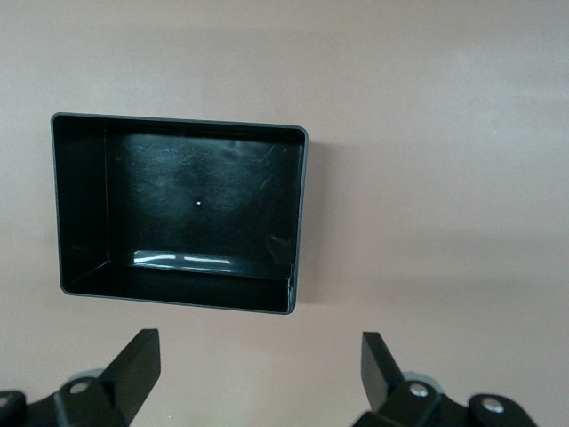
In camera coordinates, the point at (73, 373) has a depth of 58.5 cm.
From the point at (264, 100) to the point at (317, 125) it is 8.5 cm.
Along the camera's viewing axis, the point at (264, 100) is 49.0 cm out.
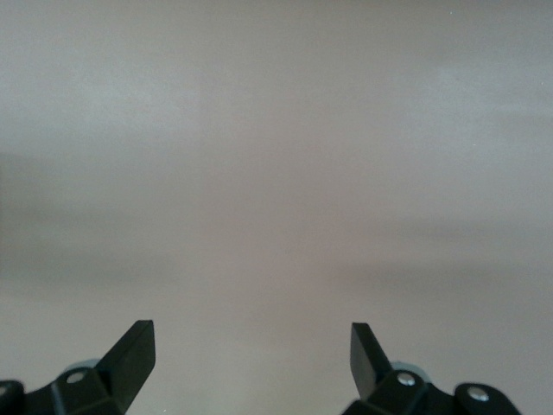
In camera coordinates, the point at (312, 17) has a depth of 47.7 cm.
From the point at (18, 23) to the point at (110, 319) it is 48.2 cm.
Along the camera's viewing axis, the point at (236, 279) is 54.5 cm out.
